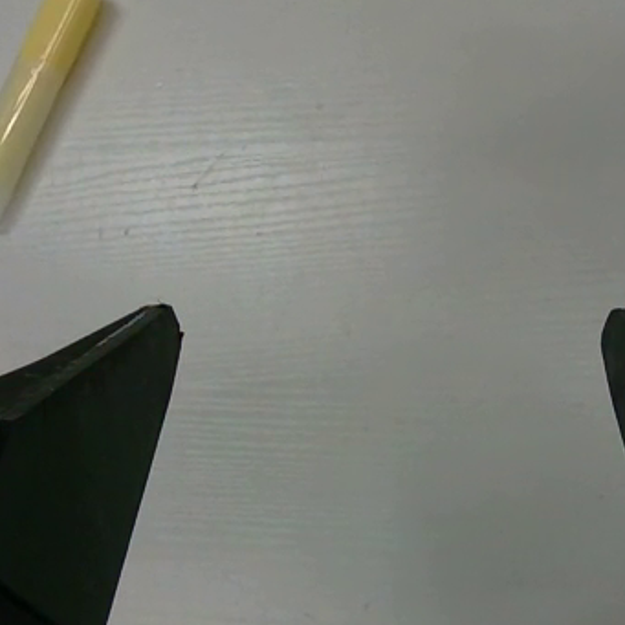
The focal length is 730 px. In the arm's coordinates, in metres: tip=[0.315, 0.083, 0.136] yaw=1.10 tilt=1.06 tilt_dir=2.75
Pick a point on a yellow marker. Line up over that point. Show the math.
Yellow marker: at (68, 13)
Where the gripper would land: (441, 344)
Offset right in the image ≈ -0.160 m
Offset up in the image ≈ 0.144 m
Image right, in the arm's axes = (cos(yaw), sin(yaw)) = (cos(1.10), sin(1.10)) = (0.454, 0.891)
Image up, in the arm's axes = (-sin(yaw), cos(yaw)) = (-0.891, 0.454)
Move = offset right · image right + offset up · image up = -0.160 · (0.454, 0.891) + 0.144 · (-0.891, 0.454) = (-0.201, -0.077) m
Target = tip + move = (0.315, 0.083) + (-0.201, -0.077) = (0.114, 0.006) m
Length of the move = √((-0.201)² + (-0.077)²) = 0.215 m
Lined up already (within 0.02 m)? 0.215 ≥ 0.02, so no
